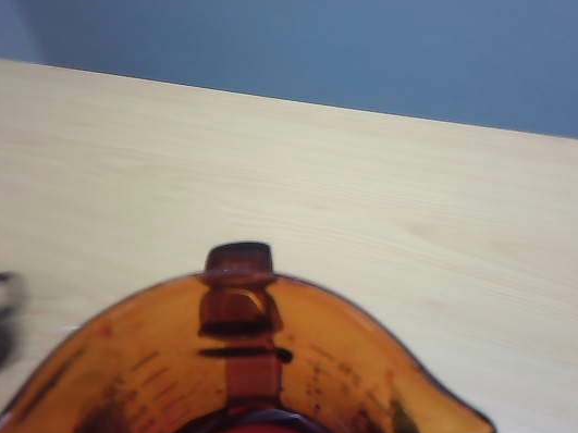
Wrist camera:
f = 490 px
What depth does the camera see pixel 7,233 at? around 18.9 in
Work out how far pixel 259,50 is from the camera's viewpoint. around 23.7 in
Can you see whether pixel 145,202 or pixel 165,137 is farther from the camera? pixel 165,137
how far away is pixel 308,282 from the camera in this shot around 15.7 in
What's the distance from my viewpoint to pixel 384,65? around 21.5 in
Say the depth of pixel 226,36. around 23.9 in
